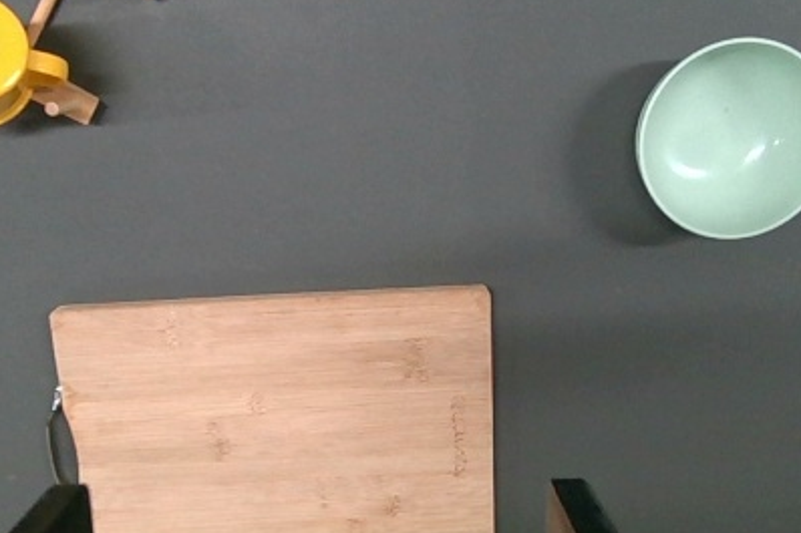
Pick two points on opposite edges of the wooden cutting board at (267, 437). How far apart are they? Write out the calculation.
Physical size ≈ 32.4 cm
Edges: (77, 447), (491, 426)
Size in pixels = √((491 - 77)² + (447 - 426)²) = 415 px
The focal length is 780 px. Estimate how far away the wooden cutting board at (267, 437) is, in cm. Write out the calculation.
Distance = focal length · physical size / size in pixels = 780 · 32.4 / 415 = 60.9 cm
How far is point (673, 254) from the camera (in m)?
0.59
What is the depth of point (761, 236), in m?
0.59
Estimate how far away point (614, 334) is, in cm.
60.4
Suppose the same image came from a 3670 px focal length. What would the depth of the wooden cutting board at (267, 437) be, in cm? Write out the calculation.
Distance = focal length · physical size / size in pixels = 3670 · 32.4 / 415 = 286.5 cm
